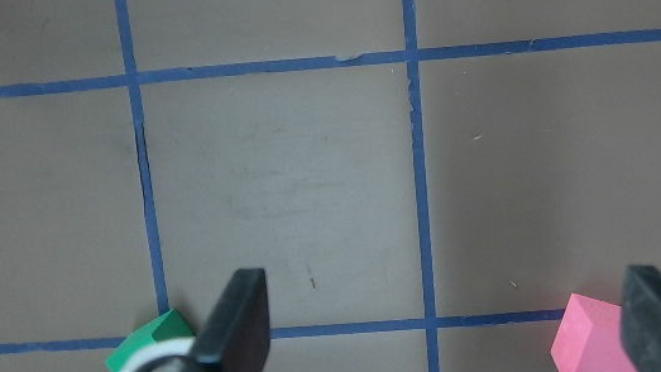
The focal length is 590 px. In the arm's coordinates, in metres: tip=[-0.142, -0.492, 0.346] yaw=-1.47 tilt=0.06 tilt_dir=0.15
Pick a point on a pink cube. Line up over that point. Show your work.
Pink cube: pixel (595, 367)
Where the gripper would land: (426, 122)
Gap right in the picture ≈ 0.129 m
Gap up in the picture ≈ -0.185 m
Picture right, in the arm's axes = (cos(yaw), sin(yaw)) = (cos(-1.47), sin(-1.47)) = (0.101, -0.995)
Picture up, in the arm's axes = (-sin(yaw), cos(yaw)) = (0.995, 0.101)
Move = gap right × picture right + gap up × picture up = 0.129 × (0.101, -0.995) + (-0.185) × (0.995, 0.101) = (-0.171, -0.147) m
Goal = tip + move = (-0.142, -0.492) + (-0.171, -0.147) = (-0.313, -0.639) m
Distance to move = √((-0.171)² + (-0.147)²) = 0.225 m
Lined up before moving (within 0.02 m)? 0.225 ≥ 0.02, so no
